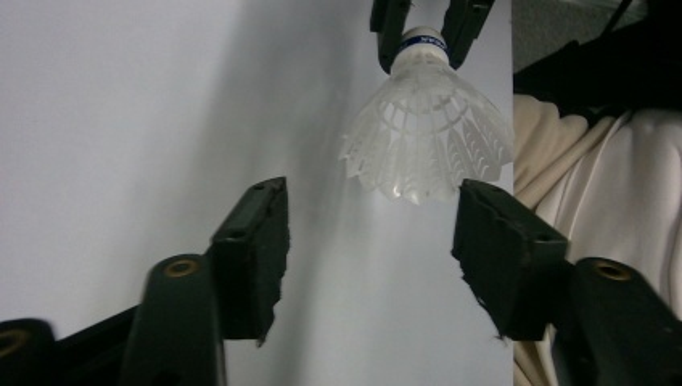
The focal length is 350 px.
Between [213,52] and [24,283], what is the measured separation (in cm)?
18.4

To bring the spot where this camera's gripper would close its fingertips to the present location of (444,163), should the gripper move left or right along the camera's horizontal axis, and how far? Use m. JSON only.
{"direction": "right", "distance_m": 0.036}

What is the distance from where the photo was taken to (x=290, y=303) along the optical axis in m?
0.208

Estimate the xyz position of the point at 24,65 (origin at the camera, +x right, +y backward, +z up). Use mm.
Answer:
(-213, -234, 87)

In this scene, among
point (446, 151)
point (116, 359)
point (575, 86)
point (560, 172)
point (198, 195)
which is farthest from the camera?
point (575, 86)

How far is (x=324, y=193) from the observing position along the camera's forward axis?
0.229 metres

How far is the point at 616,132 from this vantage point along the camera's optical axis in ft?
1.031

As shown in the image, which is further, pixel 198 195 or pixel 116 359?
pixel 198 195

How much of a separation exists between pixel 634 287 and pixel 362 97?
0.696 feet

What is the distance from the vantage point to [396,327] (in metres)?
0.210

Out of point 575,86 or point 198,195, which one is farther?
point 575,86

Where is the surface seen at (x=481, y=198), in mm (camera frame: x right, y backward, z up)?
(37, -91, -1)

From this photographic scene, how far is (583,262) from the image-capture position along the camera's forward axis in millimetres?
69

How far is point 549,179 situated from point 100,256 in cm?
34.4

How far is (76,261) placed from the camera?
0.666ft

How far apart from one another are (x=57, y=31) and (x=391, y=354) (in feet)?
1.024

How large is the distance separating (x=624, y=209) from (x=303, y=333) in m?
0.251

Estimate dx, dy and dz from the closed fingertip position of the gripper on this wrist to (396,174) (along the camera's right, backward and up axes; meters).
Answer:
(0.015, -0.044, 0.016)

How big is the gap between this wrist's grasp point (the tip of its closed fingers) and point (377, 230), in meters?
0.114

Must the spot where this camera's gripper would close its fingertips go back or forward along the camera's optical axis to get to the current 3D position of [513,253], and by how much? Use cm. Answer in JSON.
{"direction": "back", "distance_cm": 3.8}

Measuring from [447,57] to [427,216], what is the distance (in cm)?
10.7

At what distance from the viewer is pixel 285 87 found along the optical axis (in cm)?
24.8

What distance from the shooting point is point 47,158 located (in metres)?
0.218

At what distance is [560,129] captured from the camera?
12.84 inches

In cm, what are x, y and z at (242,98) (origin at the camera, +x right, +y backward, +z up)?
(-6.9, -24.2, 6.6)

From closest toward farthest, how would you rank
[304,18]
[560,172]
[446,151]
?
[446,151]
[304,18]
[560,172]

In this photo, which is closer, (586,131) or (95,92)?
(95,92)
